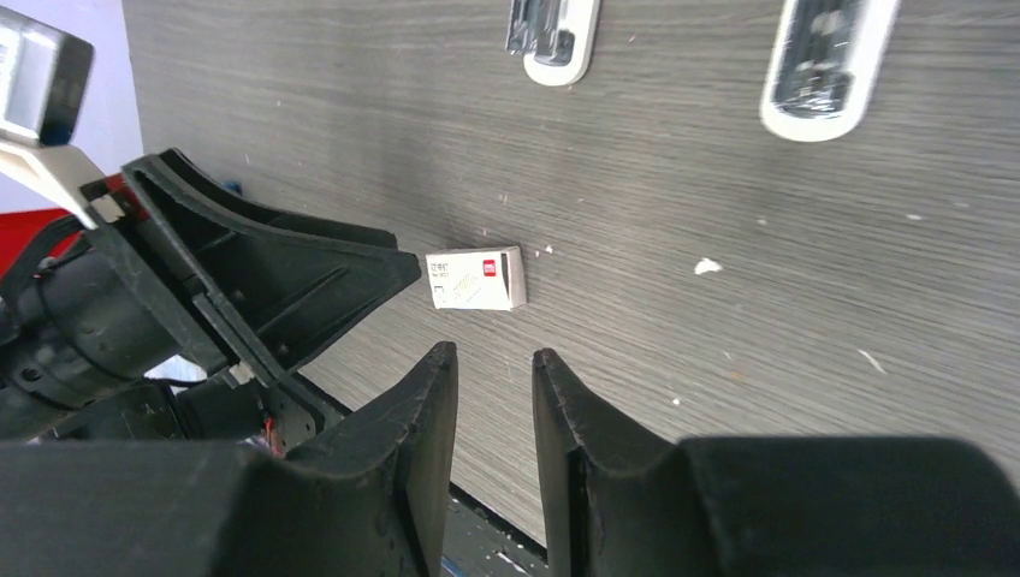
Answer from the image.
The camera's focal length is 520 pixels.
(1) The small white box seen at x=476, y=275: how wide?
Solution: 3 cm
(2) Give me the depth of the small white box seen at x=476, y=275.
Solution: 27 cm
